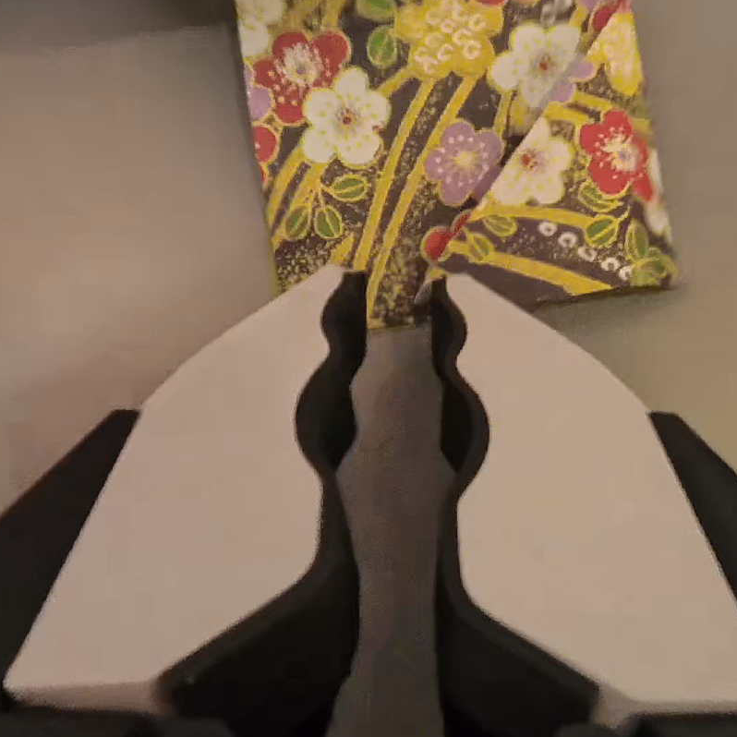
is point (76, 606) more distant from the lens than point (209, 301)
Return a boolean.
False
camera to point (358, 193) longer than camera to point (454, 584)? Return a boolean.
True
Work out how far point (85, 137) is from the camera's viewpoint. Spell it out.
Eighteen centimetres.
